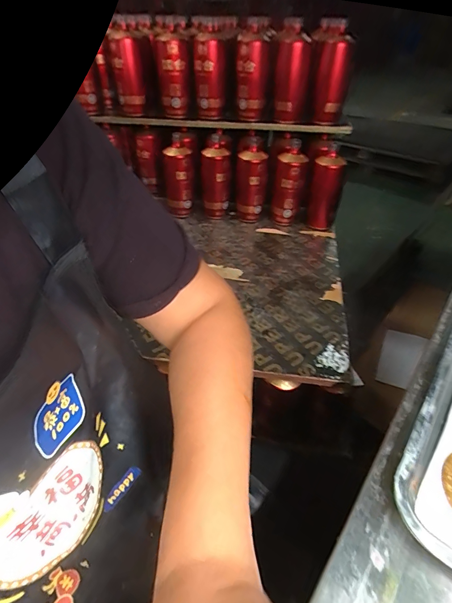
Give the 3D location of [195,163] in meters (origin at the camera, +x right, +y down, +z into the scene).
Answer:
(-0.085, -0.389, 0.962)

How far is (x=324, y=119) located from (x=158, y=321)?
2.821ft

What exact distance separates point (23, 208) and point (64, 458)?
0.15 metres

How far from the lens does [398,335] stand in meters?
1.18

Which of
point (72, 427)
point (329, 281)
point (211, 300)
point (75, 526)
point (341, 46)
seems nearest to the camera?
point (72, 427)

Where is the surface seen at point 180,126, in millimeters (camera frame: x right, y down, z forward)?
(-128, -489, 954)

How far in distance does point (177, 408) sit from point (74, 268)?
12.7 cm

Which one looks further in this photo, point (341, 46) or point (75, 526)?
point (341, 46)

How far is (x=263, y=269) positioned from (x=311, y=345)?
25.7 centimetres

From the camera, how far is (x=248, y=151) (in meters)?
0.87

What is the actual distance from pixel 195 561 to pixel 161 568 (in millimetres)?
20

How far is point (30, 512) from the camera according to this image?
194 millimetres

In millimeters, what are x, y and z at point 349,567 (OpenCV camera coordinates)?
(88, 188, 243)

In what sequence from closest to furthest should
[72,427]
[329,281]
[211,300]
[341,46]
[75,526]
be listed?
[72,427]
[75,526]
[211,300]
[329,281]
[341,46]

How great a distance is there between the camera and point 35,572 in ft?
0.69

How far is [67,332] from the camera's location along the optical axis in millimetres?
203

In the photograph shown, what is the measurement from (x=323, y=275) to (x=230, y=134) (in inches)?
20.22

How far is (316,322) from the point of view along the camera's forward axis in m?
0.64

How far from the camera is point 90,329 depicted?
0.735 feet

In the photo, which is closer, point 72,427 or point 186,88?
point 72,427

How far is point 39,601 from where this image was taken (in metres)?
0.20

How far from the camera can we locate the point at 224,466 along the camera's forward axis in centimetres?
21.3

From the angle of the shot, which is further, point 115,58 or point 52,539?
point 115,58
